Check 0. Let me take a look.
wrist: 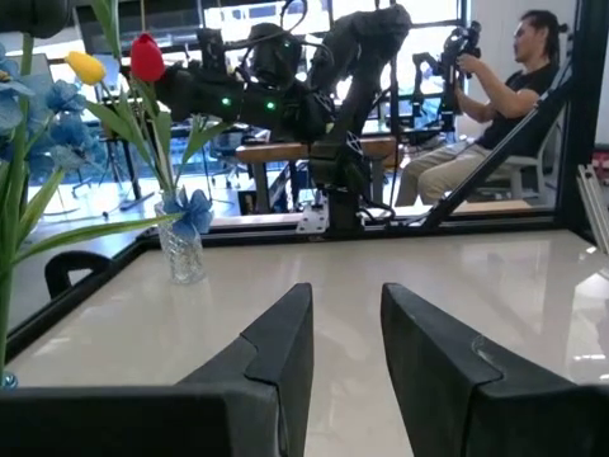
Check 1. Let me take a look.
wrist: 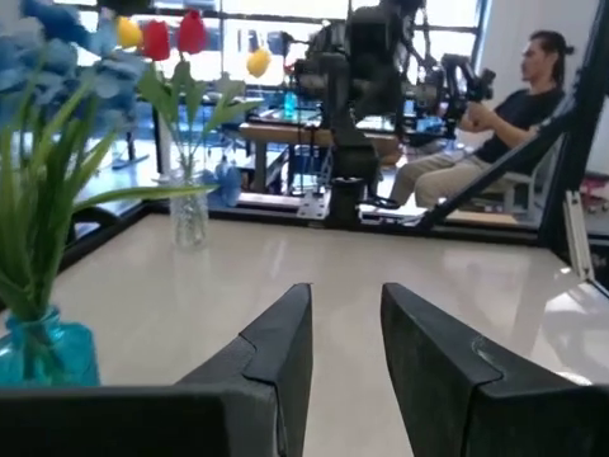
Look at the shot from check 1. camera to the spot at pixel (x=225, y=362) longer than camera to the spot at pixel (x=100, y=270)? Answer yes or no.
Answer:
No.
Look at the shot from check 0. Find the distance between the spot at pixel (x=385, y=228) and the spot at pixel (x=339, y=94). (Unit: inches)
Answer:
About 9.0 in.
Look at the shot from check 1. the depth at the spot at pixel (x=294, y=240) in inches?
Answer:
About 26.5 in.
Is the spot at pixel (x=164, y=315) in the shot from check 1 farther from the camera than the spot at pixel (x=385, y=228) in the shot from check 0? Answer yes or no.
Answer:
No.
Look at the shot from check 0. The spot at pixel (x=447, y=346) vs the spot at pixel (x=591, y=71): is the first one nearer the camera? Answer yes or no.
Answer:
Yes.
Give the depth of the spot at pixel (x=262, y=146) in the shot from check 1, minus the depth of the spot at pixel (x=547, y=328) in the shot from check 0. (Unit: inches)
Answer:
64.5 in.
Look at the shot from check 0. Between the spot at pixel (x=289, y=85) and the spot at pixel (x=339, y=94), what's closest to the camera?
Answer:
The spot at pixel (x=289, y=85).
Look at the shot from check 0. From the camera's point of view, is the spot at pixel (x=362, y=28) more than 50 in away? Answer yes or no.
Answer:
No.
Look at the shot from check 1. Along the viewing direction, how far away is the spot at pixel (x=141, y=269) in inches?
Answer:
About 21.6 in.
